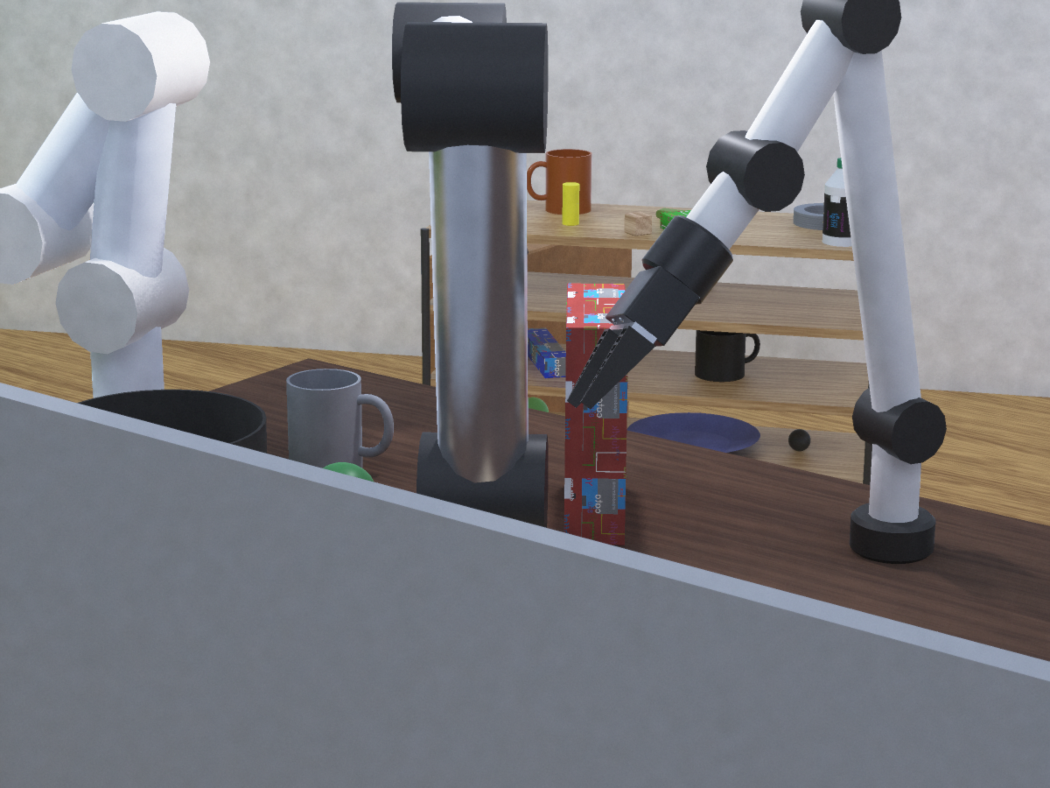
Q1. How far away from the viewer does the mug seen at column 331, row 418 sit, in meters?
A1. Its depth is about 2.04 metres.

Q2. distance camera pixel column 964, row 519
In meters, please.
A2. The depth is 1.96 metres.

Q3. How much distance separates the camera from pixel column 129, row 340, in meters?
A3. 2.04 metres.

Q4. Please report the distance between the lens and the box seen at column 594, row 426. In meters, please.
A4. I'd say 1.86 metres.

Q5. If I'm looking through this camera, how far away is pixel column 99, row 383, in meters?
A5. 2.09 metres from the camera.

Q6. what is distance of pixel column 469, row 219 to the camera
In meters, please.
A6. About 1.59 metres from the camera.

Q7. Camera-to-pixel column 886, row 460 range, in meters?
A7. 1.84 metres or so.

Q8. What's the distance to pixel column 928, row 388 from the camera position, in meters?
A8. Maybe 4.93 metres.

